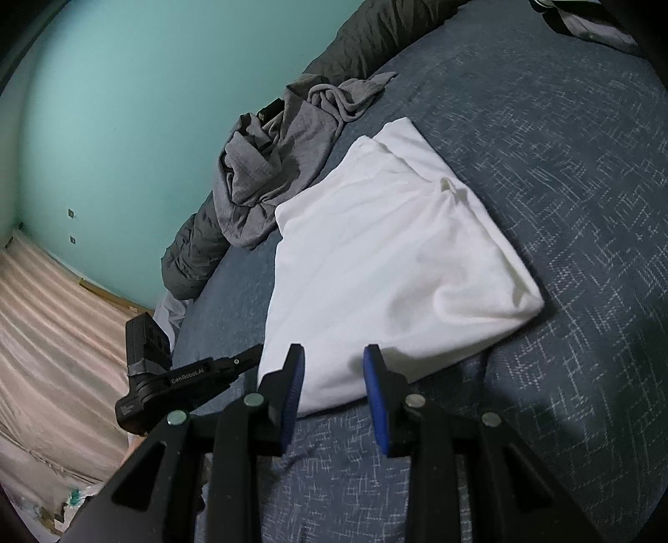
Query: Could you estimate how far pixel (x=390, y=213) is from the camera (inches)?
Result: I'd say 7.5 inches.
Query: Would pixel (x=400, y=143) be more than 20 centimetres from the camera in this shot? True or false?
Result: True
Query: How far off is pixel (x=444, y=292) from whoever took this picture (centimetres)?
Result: Approximately 12.6 centimetres.
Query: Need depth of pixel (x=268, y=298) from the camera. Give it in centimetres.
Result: Roughly 38.0 centimetres from the viewpoint.
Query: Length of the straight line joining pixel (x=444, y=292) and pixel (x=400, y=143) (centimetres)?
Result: Looks like 19.4 centimetres.
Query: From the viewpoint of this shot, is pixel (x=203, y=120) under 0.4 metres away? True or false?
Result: False
